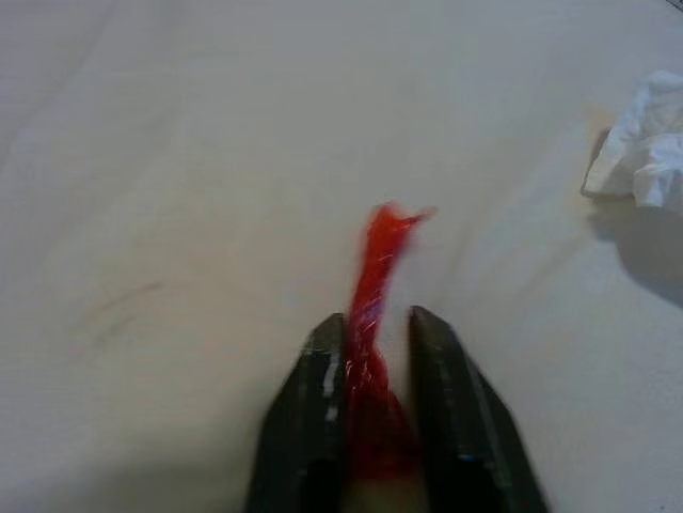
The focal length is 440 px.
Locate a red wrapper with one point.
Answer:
(374, 311)

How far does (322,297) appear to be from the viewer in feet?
0.39

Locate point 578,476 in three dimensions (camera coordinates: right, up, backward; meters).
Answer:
(0.052, -0.049, -0.094)

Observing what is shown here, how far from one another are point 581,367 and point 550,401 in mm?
13

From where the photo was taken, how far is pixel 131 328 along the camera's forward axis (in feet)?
0.36

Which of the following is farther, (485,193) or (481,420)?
(485,193)

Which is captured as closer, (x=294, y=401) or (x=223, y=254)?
(x=294, y=401)

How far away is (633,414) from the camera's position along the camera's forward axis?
3.96 inches

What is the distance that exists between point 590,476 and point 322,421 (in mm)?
64

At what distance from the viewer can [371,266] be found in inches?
3.95

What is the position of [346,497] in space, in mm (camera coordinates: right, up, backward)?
(0, -44, -79)

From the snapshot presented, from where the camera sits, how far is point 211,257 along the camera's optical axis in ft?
0.41

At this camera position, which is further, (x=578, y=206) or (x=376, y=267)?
(x=578, y=206)

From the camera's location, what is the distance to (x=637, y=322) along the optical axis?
0.11 metres

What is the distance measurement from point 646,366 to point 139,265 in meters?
0.14

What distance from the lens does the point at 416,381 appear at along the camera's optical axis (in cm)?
8.7

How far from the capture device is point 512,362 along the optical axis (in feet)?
0.34

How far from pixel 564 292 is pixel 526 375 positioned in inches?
1.31
